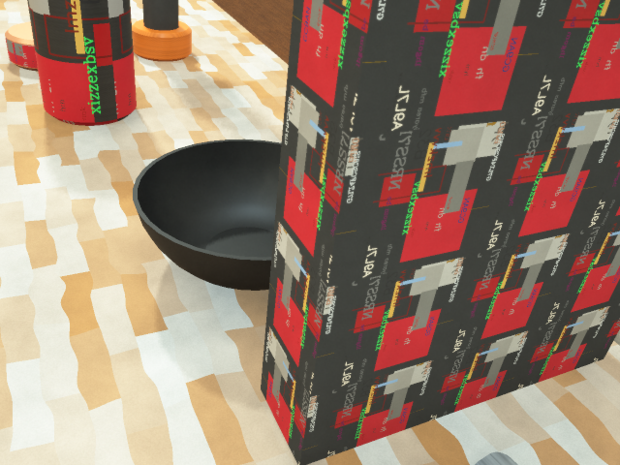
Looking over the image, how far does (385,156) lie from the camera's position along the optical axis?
201mm

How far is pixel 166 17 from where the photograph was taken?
0.72m

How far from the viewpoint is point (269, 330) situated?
11.57 inches

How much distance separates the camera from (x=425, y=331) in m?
0.27

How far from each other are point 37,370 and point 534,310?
0.26 meters

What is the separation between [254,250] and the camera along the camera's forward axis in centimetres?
42.5

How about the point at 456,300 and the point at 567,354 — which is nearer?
the point at 456,300

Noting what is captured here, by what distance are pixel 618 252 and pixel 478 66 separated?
16.5 cm

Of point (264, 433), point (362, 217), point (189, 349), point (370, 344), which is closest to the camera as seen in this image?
point (362, 217)

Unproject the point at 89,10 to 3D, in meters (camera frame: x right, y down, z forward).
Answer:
(-0.189, -0.191, 0.509)

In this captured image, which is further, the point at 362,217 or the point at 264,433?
the point at 264,433

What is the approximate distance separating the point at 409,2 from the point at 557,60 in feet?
0.23

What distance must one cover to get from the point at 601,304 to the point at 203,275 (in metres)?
0.23

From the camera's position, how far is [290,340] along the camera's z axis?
0.27 meters

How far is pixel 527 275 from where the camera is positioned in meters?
0.28

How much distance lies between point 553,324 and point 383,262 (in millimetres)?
141

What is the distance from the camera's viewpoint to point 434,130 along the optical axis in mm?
204

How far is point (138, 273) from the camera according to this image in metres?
0.40

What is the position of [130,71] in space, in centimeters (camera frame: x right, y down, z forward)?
(-17.3, -15.5, 57.1)

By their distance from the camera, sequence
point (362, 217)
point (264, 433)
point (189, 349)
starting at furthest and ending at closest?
point (189, 349), point (264, 433), point (362, 217)

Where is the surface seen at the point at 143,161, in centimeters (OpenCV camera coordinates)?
(-14.7, -6.3, 52.4)

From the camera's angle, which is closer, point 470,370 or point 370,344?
point 370,344

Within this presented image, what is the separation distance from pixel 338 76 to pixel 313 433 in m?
0.17
